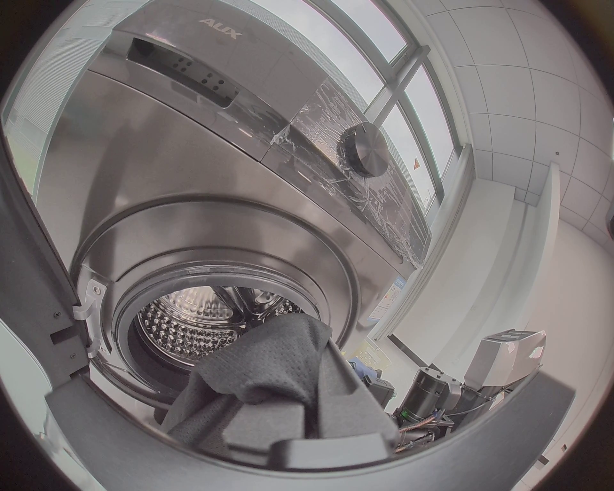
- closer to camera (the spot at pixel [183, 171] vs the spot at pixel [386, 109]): The spot at pixel [183, 171].
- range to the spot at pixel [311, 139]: 5.1 inches.
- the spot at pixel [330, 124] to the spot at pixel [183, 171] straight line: 5.3 inches.
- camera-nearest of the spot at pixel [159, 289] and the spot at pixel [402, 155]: The spot at pixel [159, 289].
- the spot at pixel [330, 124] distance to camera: 5.3 inches.
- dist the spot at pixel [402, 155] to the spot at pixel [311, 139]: 61.8 inches.
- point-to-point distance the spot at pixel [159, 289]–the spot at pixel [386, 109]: 55.4 inches.
